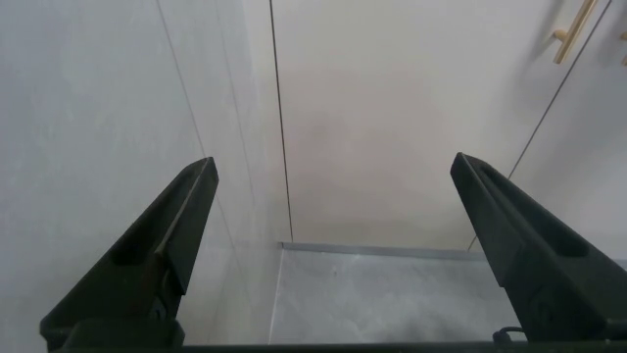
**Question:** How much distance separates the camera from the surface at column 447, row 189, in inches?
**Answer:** 23.5

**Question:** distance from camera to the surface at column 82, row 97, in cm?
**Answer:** 14.4

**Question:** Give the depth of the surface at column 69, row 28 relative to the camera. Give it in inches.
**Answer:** 5.3

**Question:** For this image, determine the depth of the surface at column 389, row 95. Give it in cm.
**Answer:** 46.3

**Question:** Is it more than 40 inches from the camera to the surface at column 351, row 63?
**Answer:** No.

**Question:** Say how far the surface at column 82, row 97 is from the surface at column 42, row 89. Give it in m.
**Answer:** 0.019

